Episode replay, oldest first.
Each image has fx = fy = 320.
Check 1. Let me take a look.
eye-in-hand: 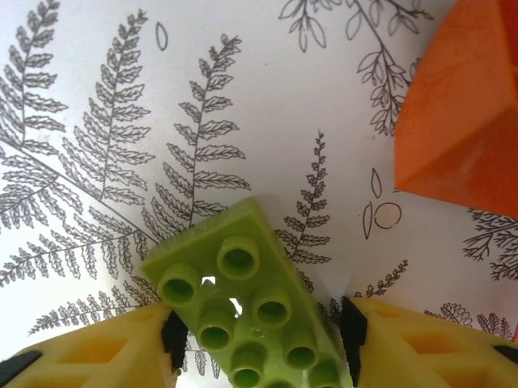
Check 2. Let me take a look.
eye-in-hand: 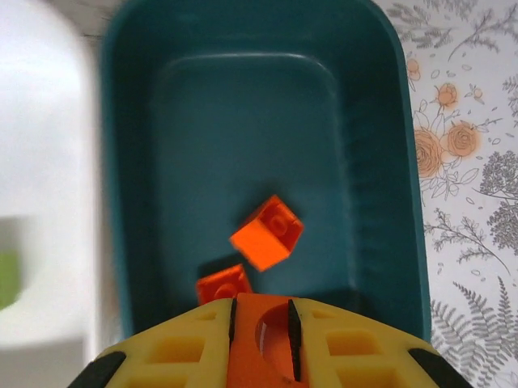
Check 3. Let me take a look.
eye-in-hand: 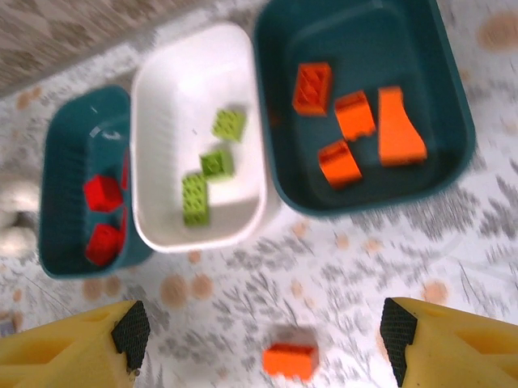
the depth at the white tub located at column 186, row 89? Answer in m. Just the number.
0.423
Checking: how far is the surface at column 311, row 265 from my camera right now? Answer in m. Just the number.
0.330
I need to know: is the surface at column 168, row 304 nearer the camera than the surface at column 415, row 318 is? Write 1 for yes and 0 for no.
0
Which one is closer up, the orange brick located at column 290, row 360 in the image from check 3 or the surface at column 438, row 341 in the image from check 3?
surface at column 438, row 341 in the image from check 3
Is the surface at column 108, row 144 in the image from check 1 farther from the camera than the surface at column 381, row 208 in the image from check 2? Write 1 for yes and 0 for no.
0
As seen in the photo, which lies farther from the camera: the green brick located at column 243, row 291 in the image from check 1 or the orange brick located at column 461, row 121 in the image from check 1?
green brick
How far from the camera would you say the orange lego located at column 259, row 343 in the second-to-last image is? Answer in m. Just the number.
0.073
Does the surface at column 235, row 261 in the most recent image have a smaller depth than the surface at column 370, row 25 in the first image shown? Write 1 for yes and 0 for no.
0
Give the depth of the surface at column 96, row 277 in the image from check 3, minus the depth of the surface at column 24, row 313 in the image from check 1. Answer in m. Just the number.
0.273
